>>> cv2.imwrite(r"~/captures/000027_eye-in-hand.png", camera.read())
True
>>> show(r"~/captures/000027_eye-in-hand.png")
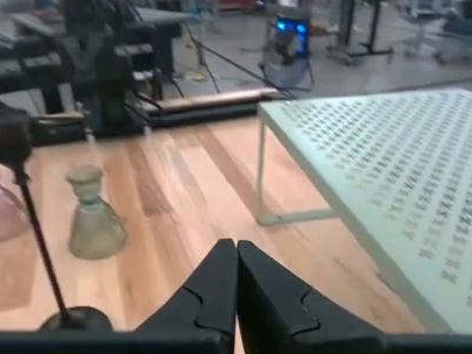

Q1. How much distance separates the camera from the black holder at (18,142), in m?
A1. Approx. 0.214 m

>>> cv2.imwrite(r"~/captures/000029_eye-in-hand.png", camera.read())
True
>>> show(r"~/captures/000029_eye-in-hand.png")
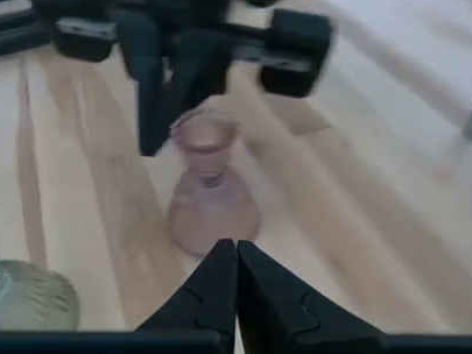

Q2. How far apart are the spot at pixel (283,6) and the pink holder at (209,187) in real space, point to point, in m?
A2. Approx. 0.356 m

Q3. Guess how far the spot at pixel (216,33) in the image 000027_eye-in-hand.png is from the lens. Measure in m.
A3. Approx. 4.492 m

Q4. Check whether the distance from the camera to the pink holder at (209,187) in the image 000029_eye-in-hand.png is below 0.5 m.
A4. Yep

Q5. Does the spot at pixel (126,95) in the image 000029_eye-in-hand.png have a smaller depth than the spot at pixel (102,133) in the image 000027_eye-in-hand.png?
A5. Yep

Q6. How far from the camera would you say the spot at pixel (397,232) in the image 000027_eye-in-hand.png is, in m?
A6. Approx. 0.207 m

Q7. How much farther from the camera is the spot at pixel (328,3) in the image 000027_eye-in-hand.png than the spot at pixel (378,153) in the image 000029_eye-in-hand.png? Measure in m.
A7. 4.107 m

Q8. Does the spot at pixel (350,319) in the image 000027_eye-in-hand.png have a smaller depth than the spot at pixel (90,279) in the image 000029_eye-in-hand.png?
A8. Yep

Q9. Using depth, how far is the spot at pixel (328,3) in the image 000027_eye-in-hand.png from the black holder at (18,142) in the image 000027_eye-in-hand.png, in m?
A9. Approx. 4.781 m

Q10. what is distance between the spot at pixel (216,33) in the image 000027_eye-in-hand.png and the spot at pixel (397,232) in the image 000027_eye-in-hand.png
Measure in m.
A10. Approx. 4.625 m

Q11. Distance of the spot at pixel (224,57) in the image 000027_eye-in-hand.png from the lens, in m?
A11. Approx. 3.928 m

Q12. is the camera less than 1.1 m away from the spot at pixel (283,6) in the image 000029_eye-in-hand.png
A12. Yep

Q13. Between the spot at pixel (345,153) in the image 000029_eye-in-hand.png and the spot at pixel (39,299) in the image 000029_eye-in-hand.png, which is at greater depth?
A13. The spot at pixel (345,153) in the image 000029_eye-in-hand.png

